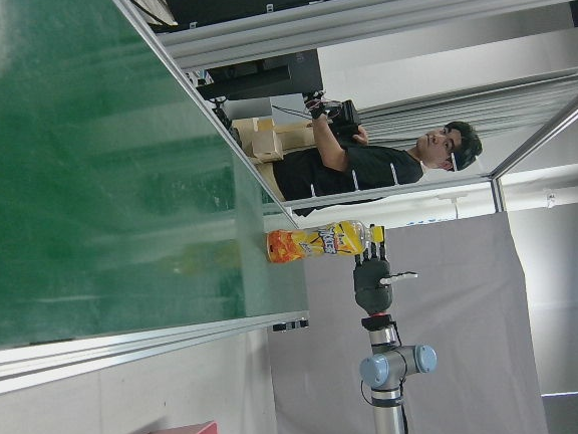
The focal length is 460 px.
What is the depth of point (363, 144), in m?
2.187
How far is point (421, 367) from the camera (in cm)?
123.7
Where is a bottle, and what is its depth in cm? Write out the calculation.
Location: (292, 248)
Edge pixels: (324, 226), (327, 254)
Size in pixels = √((327 − 324)² + (254 − 226)²) = 28 px
Actual size ≈ 6.0 cm
Depth = focal length × actual size / size in pixels = 460 × 6.0 / 28 = 98.6 cm
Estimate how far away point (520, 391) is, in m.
1.561
